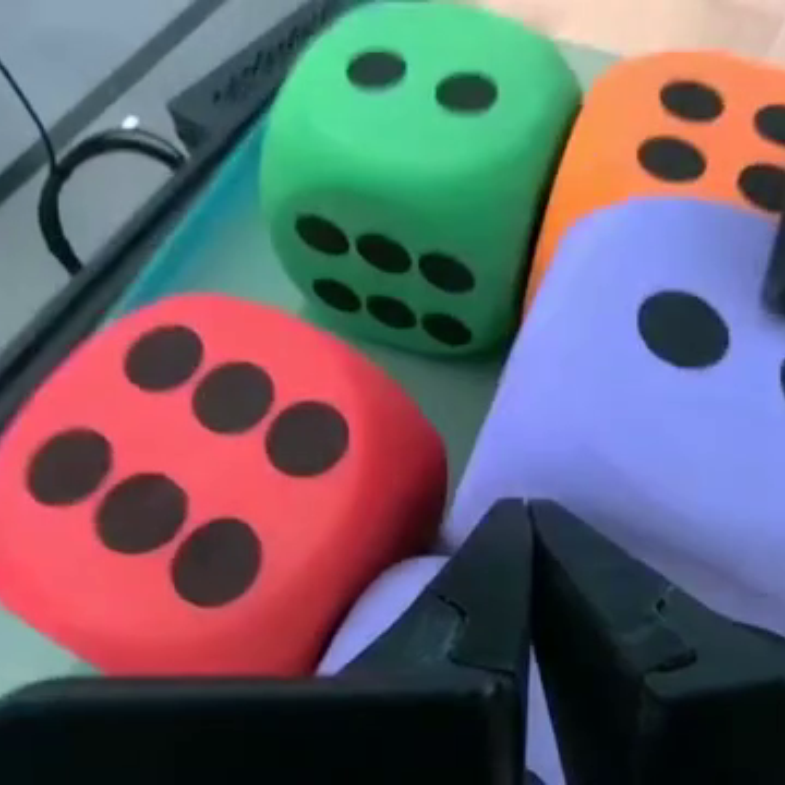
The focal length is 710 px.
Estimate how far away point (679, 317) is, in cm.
10.9
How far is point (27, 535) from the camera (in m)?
0.12
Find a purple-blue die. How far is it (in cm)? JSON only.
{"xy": [714, 445], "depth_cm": 9.9}
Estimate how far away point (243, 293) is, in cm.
25.3
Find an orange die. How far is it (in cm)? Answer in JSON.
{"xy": [683, 142], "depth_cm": 16.7}
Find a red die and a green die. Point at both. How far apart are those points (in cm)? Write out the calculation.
Red die: at (192, 491), depth ≈ 12.3 cm
Green die: at (400, 186), depth ≈ 16.6 cm
Gap in the image plane ≈ 7.4 cm
Depth gap = 16.6 − 12.3 = 4.3 cm
Distance = √(gap in the image plane² + depth gap²) = √(7.4² + 4.3²) = 8.6 cm
